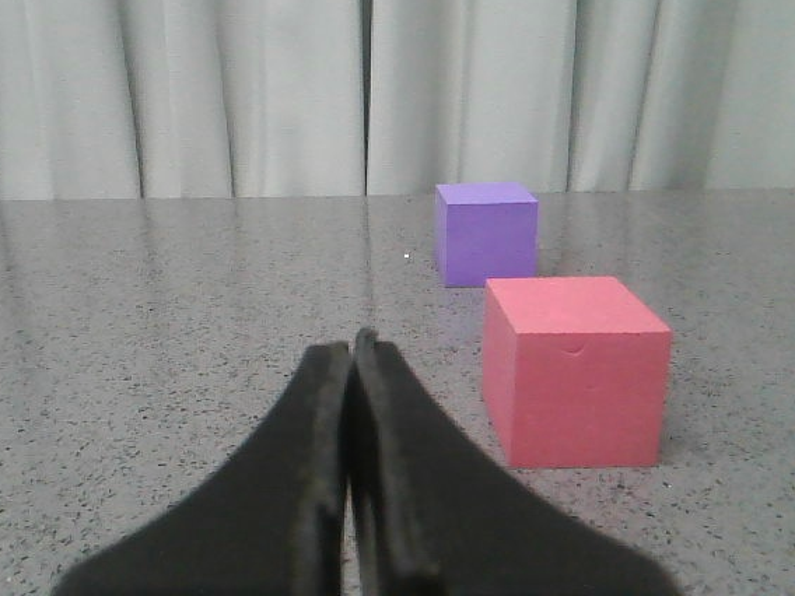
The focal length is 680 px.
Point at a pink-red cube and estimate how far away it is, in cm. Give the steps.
Pixel: (574, 367)
Endpoints: (576, 277), (576, 466)
Size in pixels = 466 - 277 = 189 px
Physical size ~ 8.1 cm
Depth = focal length * physical size / size in pixels = 680 * 8.1 / 189 = 29.1 cm
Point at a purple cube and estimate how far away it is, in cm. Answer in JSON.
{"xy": [486, 232], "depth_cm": 45.9}
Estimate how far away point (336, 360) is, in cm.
11.1
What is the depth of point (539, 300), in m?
0.293
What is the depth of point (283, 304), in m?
0.449
